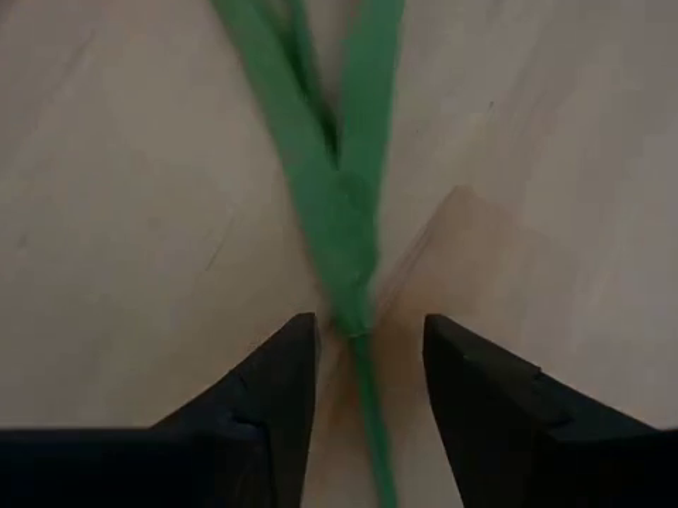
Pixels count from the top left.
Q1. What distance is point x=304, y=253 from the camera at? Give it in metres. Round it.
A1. About 0.11 m.

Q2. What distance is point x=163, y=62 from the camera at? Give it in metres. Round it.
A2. About 0.11 m.

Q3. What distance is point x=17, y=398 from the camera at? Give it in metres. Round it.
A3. About 0.10 m.

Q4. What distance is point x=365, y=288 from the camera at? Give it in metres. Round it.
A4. About 0.11 m.

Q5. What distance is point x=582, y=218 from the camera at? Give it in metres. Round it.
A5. About 0.12 m.

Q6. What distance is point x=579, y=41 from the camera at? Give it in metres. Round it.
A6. About 0.12 m.

